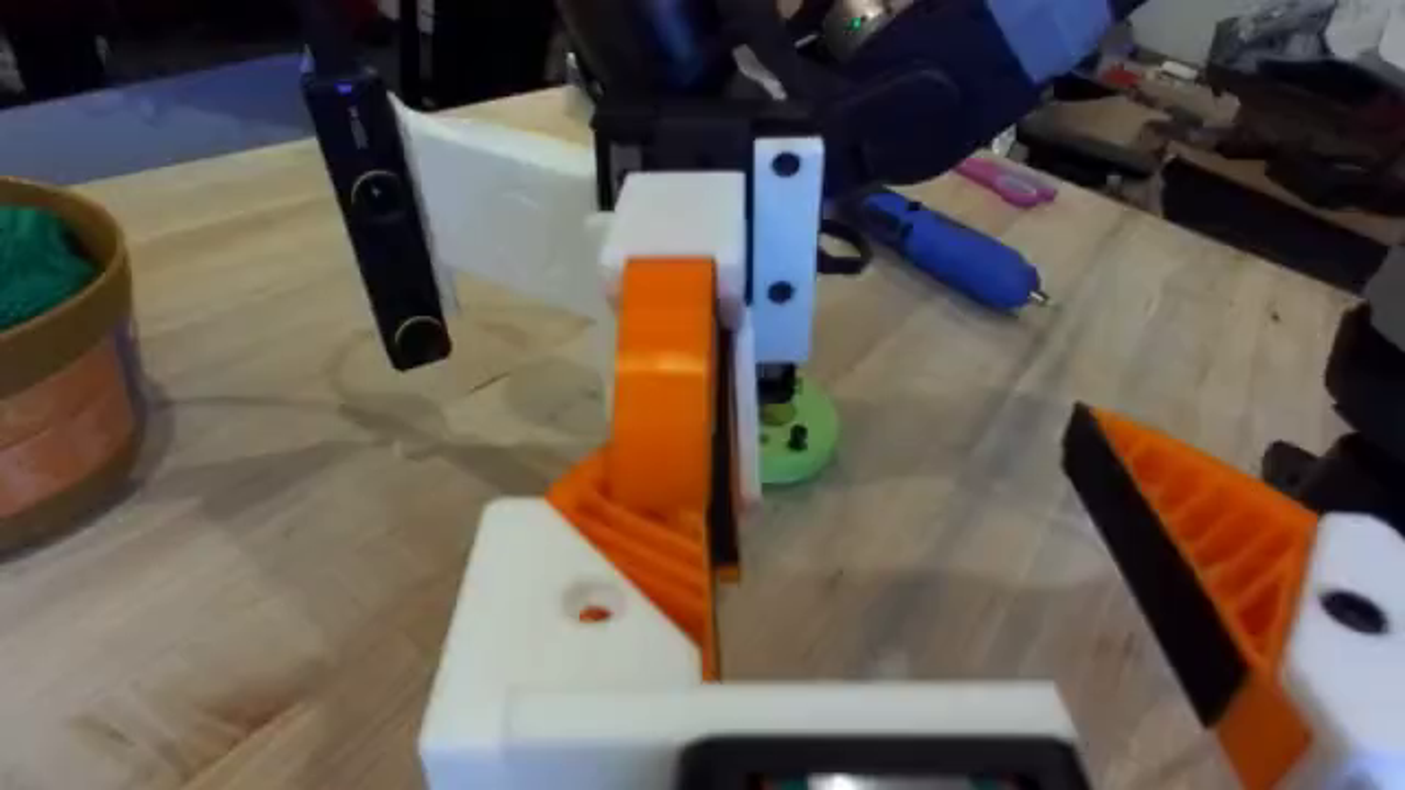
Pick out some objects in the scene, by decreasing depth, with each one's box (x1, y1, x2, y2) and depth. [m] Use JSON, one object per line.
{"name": "pink scissors", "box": [955, 156, 1058, 208], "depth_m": 0.829}
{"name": "blue screwdriver", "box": [845, 189, 1049, 312], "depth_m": 0.599}
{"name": "green round object", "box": [760, 377, 839, 485], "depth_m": 0.416}
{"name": "terracotta pot", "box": [0, 178, 143, 553], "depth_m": 0.291}

